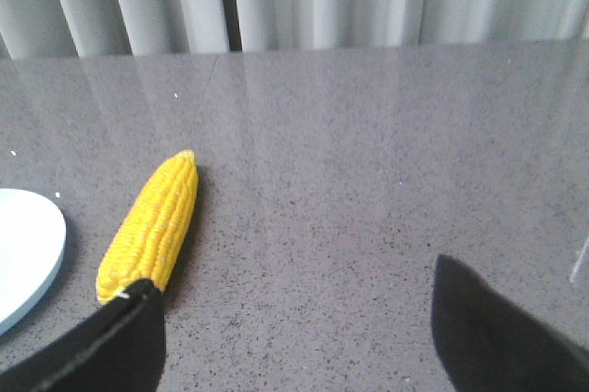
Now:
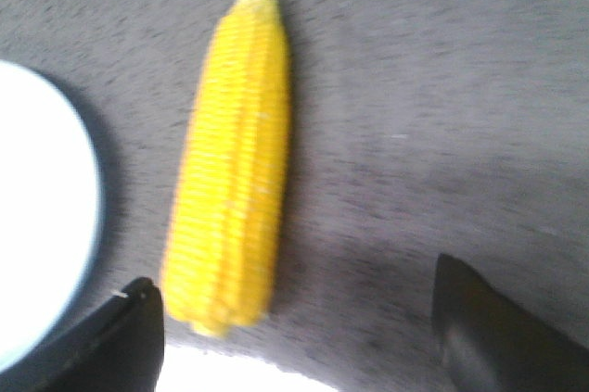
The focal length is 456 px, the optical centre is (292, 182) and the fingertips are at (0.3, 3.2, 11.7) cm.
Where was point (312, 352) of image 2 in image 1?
[190, 332]
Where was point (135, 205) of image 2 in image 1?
[83, 265]
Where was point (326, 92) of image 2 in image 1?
[220, 204]
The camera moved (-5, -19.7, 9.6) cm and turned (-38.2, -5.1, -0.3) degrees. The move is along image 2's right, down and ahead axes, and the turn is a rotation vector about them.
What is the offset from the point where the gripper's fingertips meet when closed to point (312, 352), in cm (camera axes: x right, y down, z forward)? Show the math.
Same point in image 1: (190, 332)
Lens distortion: small
Corrected for the turn = (190, 332) rotated by (38.2, 5.1, 0.3) degrees = (233, 16)
Shift in y = 16 - 352 = -336 px
Pixels from centre = 16 - 182 = -166 px
Depth = (focal length * move down - pixels from centre * move ahead) / shift = (456 * (-19.7) - (-166) * 9.6) / (-336) = (-8983.2 - (-1593.6)) / (-336) = -7389.6 / (-336) = 22.0 cm
Right of the camera = (x - centre x) * depth / focal length = (312 - 292) * 22.0 / 456 = 1.0 cm
Down from the camera = (y - centre y) * depth / focal length = (352 - 182) * 22.0 / 456 = 8.2 cm
Offset = (right, down, depth) - fingertips = (1.0, 8.2, 22.0) - (0.3, 3.2, 11.7) = (0.7, 5.0, 10.3) cm
If I closed now, would that point be between the fingertips? no
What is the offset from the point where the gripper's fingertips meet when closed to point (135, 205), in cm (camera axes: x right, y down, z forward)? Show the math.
Same point in image 1: (83, 265)
Lens distortion: small
Corrected for the turn = (83, 265) rotated by (38.2, 5.1, 0.3) degrees = (112, -58)
Shift in y = -58 - 205 = -263 px
Pixels from centre = -58 - 182 = -240 px
Depth = (focal length * move down - pixels from centre * move ahead) / shift = (456 * (-19.7) - (-240) * 9.6) / (-263) = (-8983.2 - (-2304)) / (-263) = -6679.2 / (-263) = 25.4 cm
Right of the camera = (x - centre x) * depth / focal length = (135 - 292) * 25.4 / 456 = -8.7 cm
Down from the camera = (y - centre y) * depth / focal length = (205 - 182) * 25.4 / 456 = 1.3 cm
Offset = (right, down, depth) - fingertips = (-8.7, 1.3, 25.4) - (0.3, 3.2, 11.7) = (-9.0, -1.9, 13.7) cm
If I closed now, would that point be between the fingertips? no
